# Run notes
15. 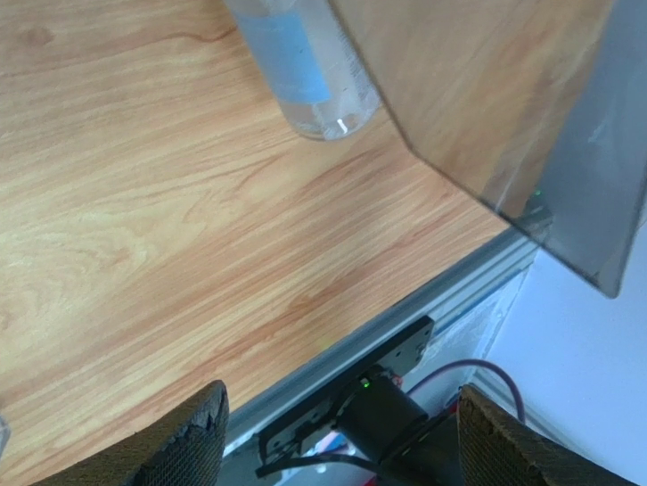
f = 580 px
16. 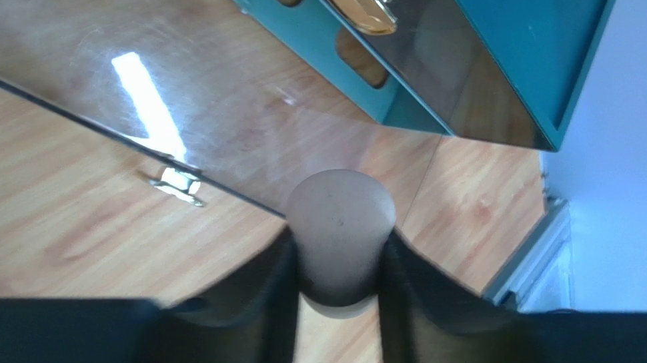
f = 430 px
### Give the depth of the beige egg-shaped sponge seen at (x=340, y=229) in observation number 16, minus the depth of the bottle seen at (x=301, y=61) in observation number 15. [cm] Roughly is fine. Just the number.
-7

